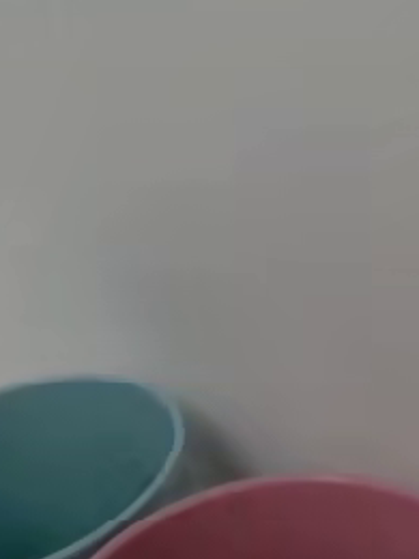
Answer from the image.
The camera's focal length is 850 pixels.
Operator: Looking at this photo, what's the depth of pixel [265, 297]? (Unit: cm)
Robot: about 35.7 centimeters
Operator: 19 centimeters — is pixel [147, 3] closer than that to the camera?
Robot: no
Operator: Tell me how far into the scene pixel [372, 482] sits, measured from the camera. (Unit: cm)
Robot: about 32.4 centimeters
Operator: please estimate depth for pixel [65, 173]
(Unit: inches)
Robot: about 17.2 inches
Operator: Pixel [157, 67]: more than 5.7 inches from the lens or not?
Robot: yes
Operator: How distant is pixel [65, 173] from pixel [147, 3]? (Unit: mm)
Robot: about 123 millimeters
